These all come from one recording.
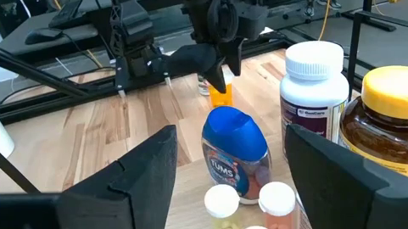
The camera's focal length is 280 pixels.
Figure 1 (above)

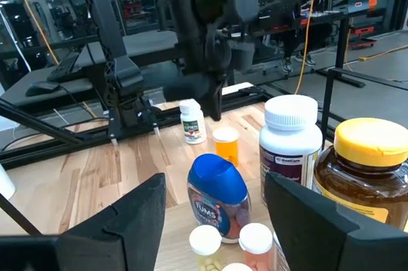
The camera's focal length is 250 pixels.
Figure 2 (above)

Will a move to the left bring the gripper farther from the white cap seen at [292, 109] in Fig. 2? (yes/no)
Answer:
Yes
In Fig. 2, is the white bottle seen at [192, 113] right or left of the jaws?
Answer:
left
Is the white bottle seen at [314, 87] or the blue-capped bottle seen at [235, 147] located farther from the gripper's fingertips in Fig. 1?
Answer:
white bottle
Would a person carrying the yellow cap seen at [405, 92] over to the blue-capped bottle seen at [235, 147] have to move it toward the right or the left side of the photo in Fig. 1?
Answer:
left
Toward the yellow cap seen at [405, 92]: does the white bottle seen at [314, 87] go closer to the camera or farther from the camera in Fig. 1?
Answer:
closer
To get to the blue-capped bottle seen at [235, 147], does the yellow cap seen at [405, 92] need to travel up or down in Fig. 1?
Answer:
down
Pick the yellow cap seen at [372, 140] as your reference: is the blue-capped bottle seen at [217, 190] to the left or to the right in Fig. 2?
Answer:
left
